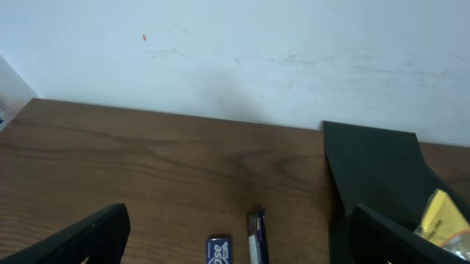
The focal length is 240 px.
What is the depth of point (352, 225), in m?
0.092
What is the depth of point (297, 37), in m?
0.405
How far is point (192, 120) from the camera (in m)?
0.545
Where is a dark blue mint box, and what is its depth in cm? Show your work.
Location: (217, 246)
Edge pixels: (206, 250), (230, 250)
Size in pixels = 230 - 206 = 24 px
Actual size ≈ 3.7 cm
Distance from the camera = focal length · actual size / size in pixels = 240 · 3.7 / 24 = 37.0 cm
